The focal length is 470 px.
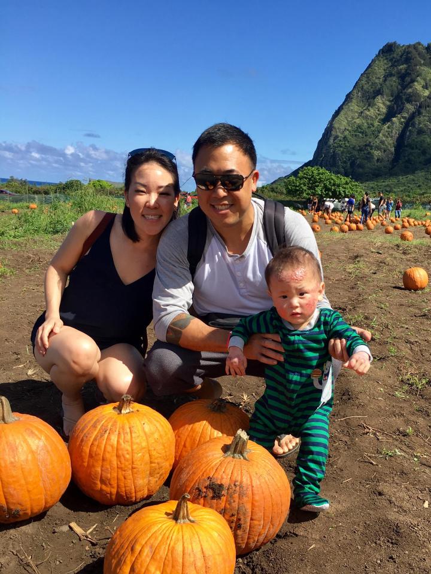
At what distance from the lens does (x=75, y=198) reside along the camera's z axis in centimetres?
1661

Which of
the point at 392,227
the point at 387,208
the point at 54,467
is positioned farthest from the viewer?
the point at 387,208

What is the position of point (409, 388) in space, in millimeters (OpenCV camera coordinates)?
(1604, 846, 3934)

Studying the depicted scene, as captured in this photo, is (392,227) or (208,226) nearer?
(208,226)

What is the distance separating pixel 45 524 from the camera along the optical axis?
2371 mm

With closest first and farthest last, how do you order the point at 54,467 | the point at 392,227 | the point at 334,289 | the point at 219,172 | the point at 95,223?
the point at 54,467 → the point at 219,172 → the point at 95,223 → the point at 334,289 → the point at 392,227

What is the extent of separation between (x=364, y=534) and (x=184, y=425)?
3.58 ft

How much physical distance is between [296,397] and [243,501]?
2.30 ft

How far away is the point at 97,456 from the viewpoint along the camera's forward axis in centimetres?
243

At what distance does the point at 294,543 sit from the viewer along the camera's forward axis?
2.27 metres

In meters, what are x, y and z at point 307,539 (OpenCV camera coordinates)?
(0.45, 1.22, 2.29)

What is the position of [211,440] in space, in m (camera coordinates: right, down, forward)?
(-0.02, 0.78, 2.42)

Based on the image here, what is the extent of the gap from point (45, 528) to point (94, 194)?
17134mm

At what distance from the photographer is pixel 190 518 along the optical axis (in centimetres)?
183

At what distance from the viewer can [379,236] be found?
1476cm

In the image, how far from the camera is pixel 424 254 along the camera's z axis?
10.6 meters

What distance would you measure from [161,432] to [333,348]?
102cm

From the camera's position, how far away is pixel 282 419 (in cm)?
266

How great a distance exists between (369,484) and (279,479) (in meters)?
0.77

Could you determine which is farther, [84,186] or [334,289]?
[84,186]

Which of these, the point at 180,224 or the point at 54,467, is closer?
the point at 54,467

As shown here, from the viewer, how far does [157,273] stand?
311 centimetres

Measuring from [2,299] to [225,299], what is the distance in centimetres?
446
